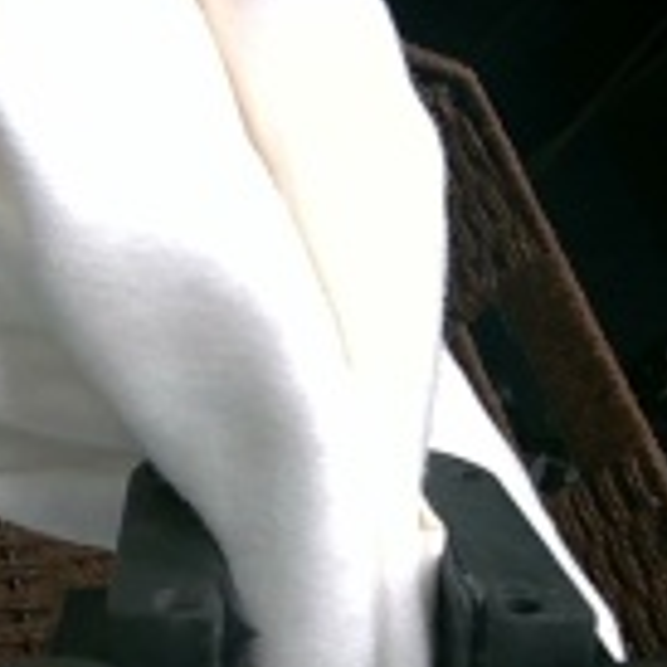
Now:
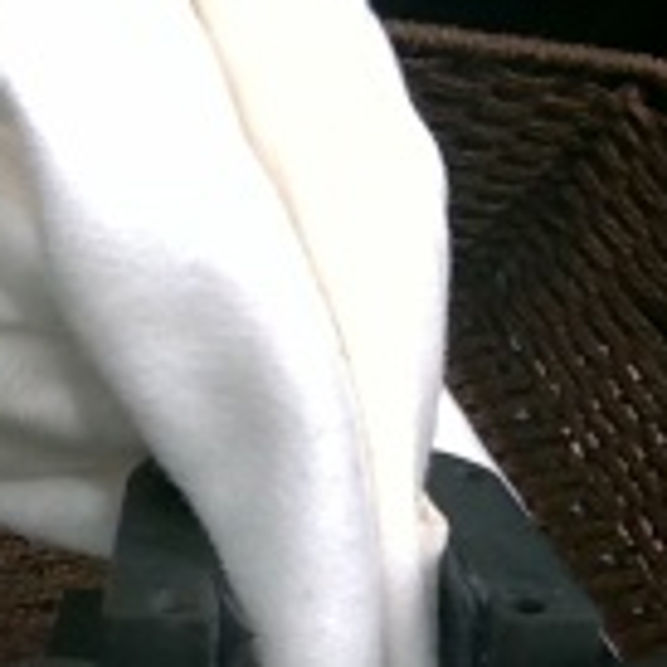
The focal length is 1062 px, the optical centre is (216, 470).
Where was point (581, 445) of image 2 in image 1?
hidden
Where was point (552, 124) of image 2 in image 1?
hidden
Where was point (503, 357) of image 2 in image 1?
hidden
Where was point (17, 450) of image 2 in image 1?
on the gripper
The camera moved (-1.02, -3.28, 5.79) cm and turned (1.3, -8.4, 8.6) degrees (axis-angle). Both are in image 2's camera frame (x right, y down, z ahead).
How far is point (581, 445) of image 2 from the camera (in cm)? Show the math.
Match in image 1: hidden, so can't triangulate
Depth by eye ~ 38.9 cm
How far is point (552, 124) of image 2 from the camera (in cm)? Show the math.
Match in image 1: hidden, so can't triangulate
Depth by eye ~ 35.4 cm
